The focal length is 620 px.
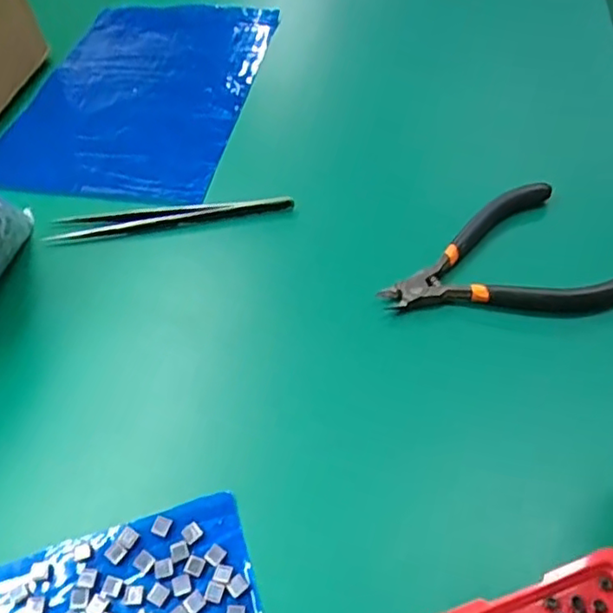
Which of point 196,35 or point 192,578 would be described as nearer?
point 192,578

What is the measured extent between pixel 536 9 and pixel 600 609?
308mm

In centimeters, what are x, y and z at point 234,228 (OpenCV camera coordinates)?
(-3.9, -4.2, 33.7)

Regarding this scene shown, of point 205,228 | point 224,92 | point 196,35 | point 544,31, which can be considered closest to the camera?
point 205,228

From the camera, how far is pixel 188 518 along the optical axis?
231mm

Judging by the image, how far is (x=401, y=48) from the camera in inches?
18.35

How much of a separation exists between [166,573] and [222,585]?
2.1 cm

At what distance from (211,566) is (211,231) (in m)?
0.18

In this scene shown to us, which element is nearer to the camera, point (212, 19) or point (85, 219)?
point (85, 219)

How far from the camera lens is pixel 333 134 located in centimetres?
68.2

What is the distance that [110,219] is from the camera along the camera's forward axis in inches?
13.42

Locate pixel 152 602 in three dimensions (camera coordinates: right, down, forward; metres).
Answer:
(-0.054, 0.103, 0.214)

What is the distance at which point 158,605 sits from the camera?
0.21 metres

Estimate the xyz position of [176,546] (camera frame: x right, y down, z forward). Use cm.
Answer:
(-4.7, 8.8, 22.5)

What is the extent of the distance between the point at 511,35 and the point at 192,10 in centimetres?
25.6

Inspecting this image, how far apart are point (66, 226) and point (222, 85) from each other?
0.16 metres

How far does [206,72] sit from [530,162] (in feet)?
1.00

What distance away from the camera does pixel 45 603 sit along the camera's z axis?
21.7 cm

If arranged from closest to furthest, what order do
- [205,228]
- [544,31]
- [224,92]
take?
1. [205,228]
2. [544,31]
3. [224,92]

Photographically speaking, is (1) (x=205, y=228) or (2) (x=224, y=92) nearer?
(1) (x=205, y=228)

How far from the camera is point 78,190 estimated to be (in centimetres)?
36.4

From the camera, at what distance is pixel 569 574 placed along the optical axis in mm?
208

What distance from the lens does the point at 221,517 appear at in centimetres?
23.2
